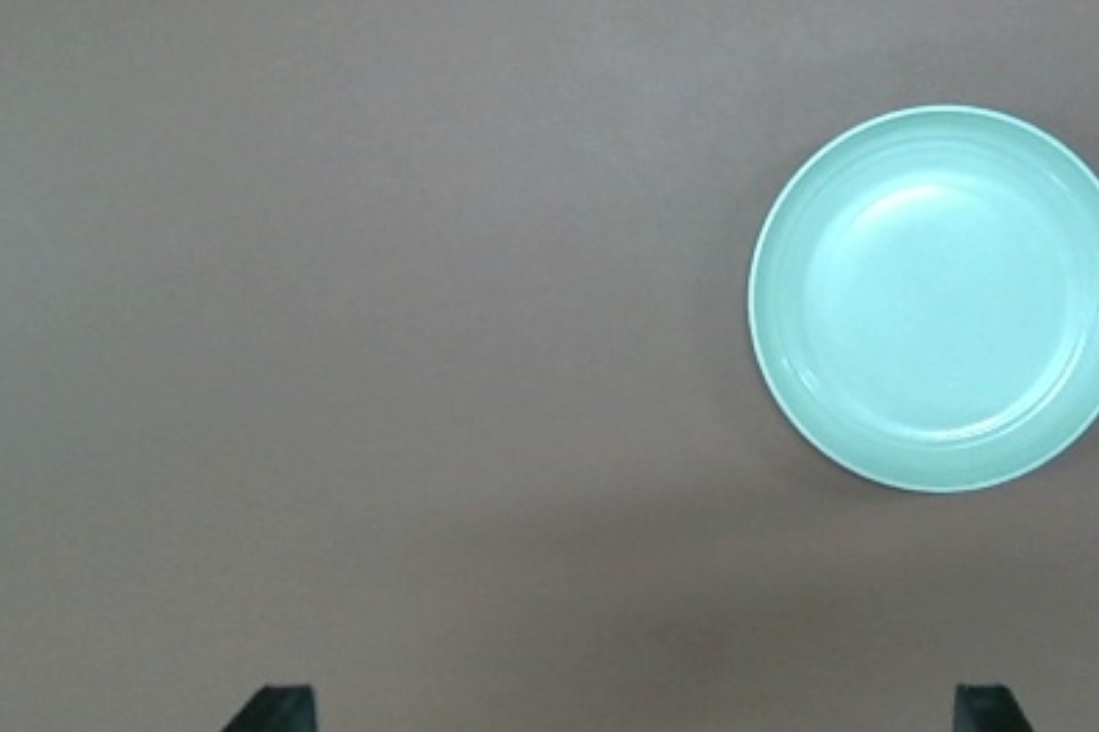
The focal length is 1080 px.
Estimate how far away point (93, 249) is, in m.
0.589
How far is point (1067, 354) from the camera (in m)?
0.562
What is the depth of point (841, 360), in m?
0.571
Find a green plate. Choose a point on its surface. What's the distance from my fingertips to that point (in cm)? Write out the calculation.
Where the fingertips would meet: at (639, 709), depth ≈ 16.4 cm
Green plate: at (941, 282), depth ≈ 56.6 cm
Ahead = object depth - fingertip depth = 56.6 - 16.4 = 40.2 cm
Right of the fingertips ≈ 13.3 cm
Down from the fingertips ≈ -7.2 cm
Distance = √(ahead² + right² + down²) = √(40.2² + 13.3² + (-7.2)²) = 43.0 cm
